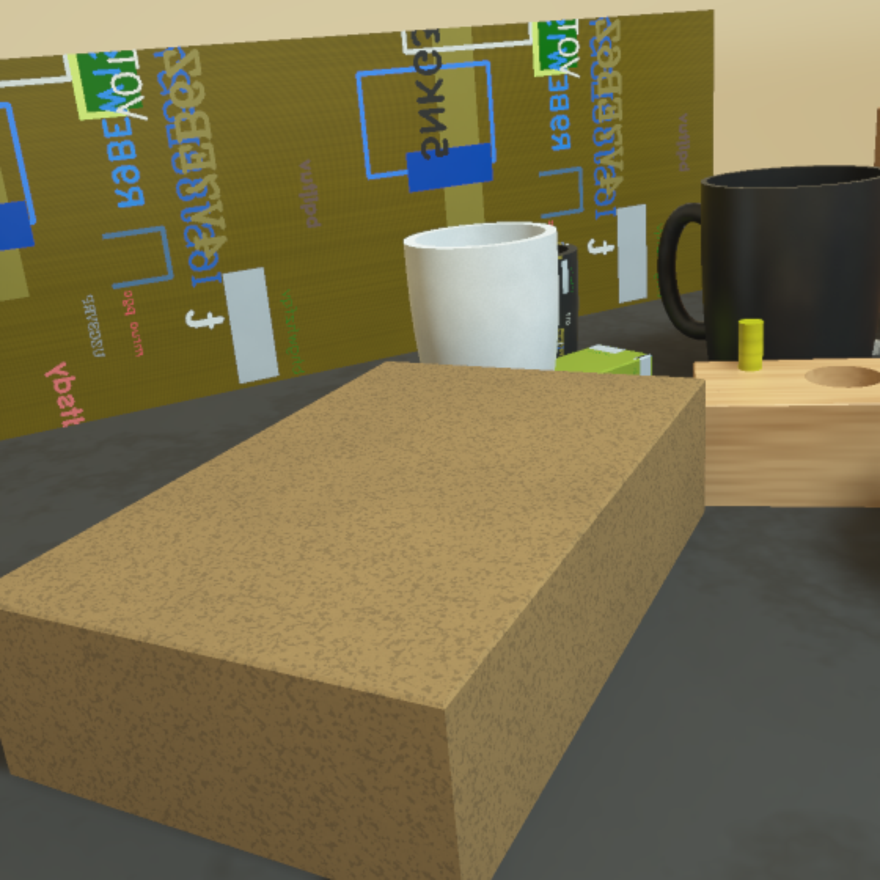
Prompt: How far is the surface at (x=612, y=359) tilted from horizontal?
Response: ~1°

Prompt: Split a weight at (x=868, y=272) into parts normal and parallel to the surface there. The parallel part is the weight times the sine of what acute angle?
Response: ~88°

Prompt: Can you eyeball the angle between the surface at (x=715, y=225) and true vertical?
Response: ~1°

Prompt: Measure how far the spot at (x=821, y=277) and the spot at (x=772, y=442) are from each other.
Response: ~12cm

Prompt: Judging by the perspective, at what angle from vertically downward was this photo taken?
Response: ~70°

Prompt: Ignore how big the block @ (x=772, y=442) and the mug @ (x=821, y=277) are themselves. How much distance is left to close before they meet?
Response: ~5cm

